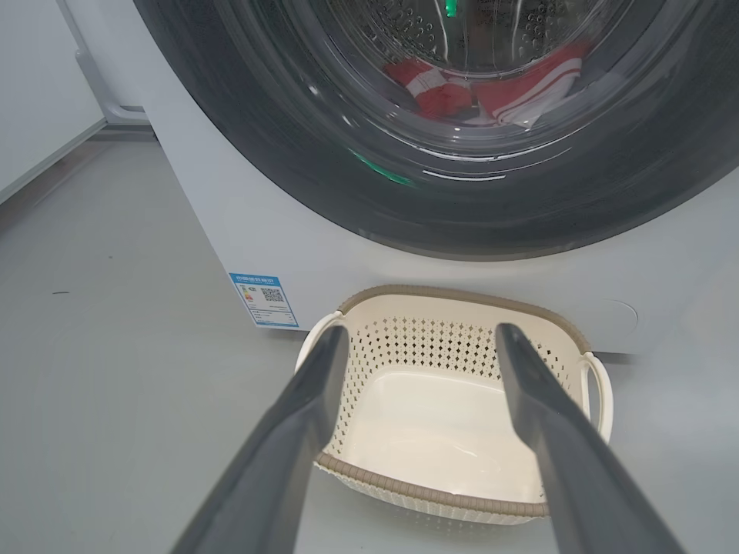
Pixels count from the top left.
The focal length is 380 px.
Input: What depth does the camera see the point at (105,416) at?
Output: Approximately 17.1 in
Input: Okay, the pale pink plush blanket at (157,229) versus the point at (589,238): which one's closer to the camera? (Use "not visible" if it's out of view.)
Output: not visible
Input: Which is at less depth: the point at (257,51) or the point at (12,527)?
Output: The point at (257,51)
Input: Do you see a grey floor anywhere? (yes/no)
Output: Yes
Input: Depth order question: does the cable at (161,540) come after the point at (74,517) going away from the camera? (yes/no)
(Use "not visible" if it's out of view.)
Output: not visible
Input: the depth at the washing machine at (247,231)? (Use "not visible" if it's out of view.)
Output: Approximately 16.3 in
